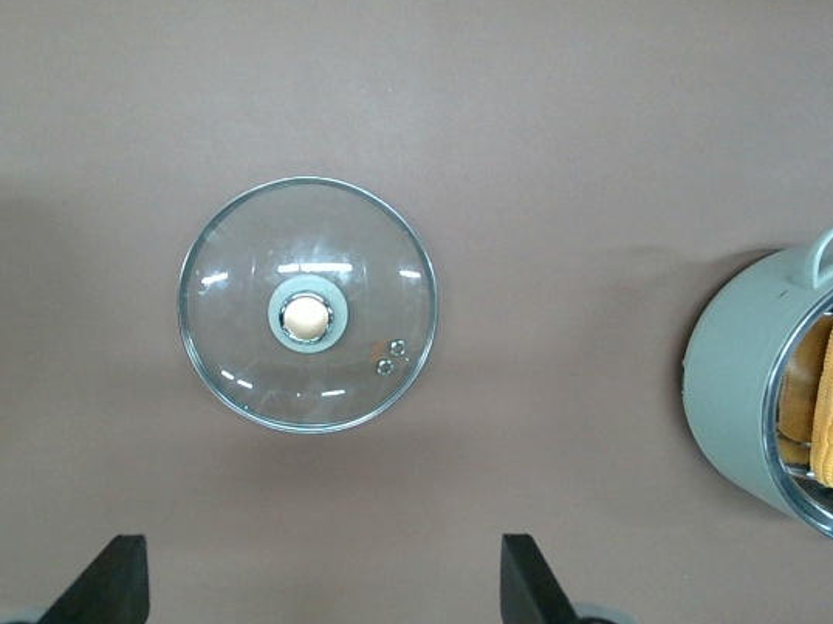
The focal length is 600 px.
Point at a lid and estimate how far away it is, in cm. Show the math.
Location: (308, 299)
Endpoints: (217, 214), (398, 396)
Span in pixels = √((398 − 217)² + (396 − 214)²) = 257 px
Physical span ≈ 23.8 cm
Depth = focal length × physical span ÷ span in pixels = 600 × 23.8 ÷ 257 = 55.6 cm
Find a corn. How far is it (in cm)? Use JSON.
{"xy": [832, 457], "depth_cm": 49.2}
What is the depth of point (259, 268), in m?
0.553
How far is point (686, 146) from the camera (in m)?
0.552
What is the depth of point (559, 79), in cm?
53.9
